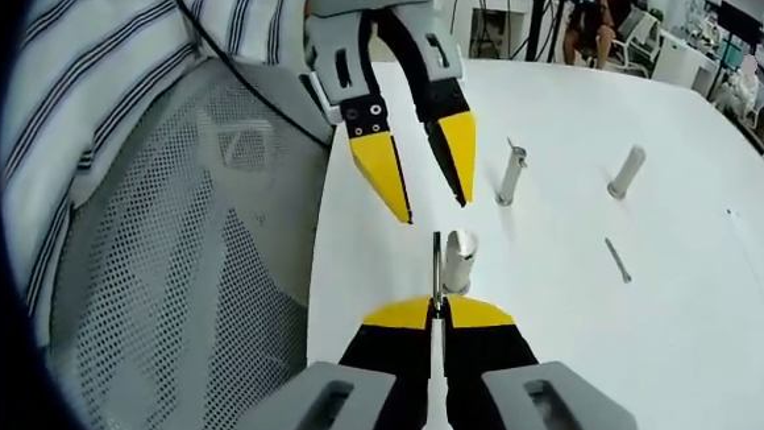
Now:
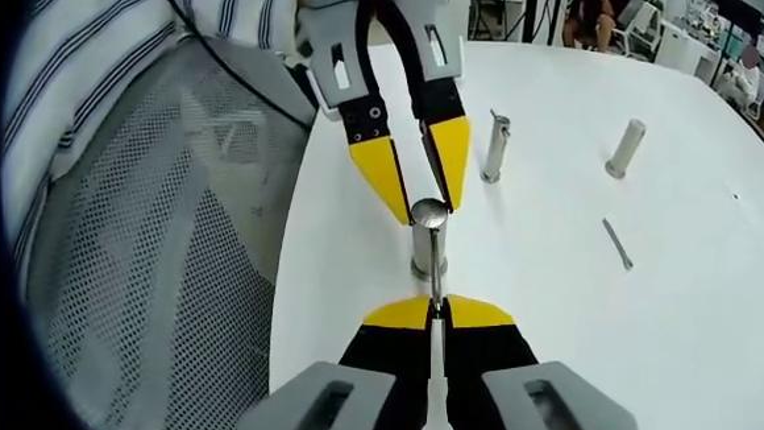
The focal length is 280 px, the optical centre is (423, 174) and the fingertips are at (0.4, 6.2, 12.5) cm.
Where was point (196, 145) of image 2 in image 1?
[222, 167]
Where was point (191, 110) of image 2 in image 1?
[216, 129]
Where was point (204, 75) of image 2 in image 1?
[229, 96]
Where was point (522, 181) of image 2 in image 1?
[532, 202]
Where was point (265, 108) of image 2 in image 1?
[288, 128]
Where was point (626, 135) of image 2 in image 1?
[628, 161]
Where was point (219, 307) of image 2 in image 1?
[245, 325]
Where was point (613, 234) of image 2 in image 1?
[614, 251]
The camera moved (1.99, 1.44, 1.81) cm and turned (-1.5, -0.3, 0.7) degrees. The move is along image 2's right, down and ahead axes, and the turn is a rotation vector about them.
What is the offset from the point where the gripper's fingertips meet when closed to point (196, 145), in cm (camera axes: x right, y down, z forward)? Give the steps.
In image 1: (222, 167)
Lens distortion: too large to triangulate
Estimated depth: about 17.8 cm
Right of the camera: about -19.2 cm
Down from the camera: about -2.4 cm
Offset = (right, down, depth) - fingertips = (-19.2, -2.4, 17.8) - (0.4, 6.2, 12.5) = (-19.6, -8.6, 5.3) cm
Between the fingers? no
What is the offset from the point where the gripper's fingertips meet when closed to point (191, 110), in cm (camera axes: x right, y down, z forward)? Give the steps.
In image 1: (216, 129)
Lens distortion: too large to triangulate
Estimated depth: about 17.6 cm
Right of the camera: about -20.2 cm
Down from the camera: about -5.6 cm
Offset = (right, down, depth) - fingertips = (-20.2, -5.6, 17.6) - (0.4, 6.2, 12.5) = (-20.6, -11.8, 5.1) cm
Between the fingers? no
